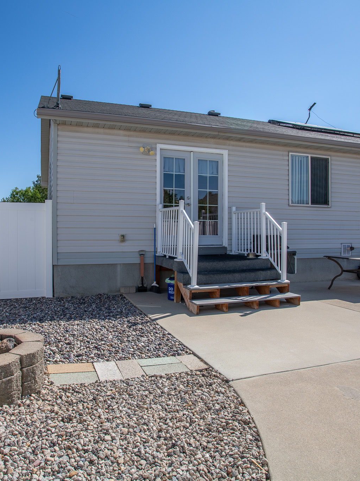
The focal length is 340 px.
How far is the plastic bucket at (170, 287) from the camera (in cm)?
555.5
